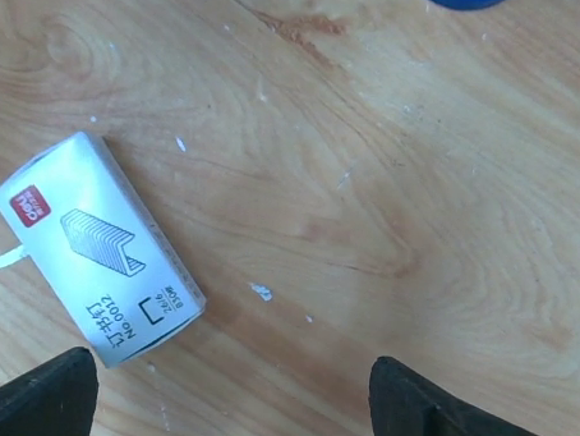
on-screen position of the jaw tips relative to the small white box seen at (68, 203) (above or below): Below.
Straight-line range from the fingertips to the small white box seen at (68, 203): 0.059 metres.
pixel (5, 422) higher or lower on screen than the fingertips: Lower.
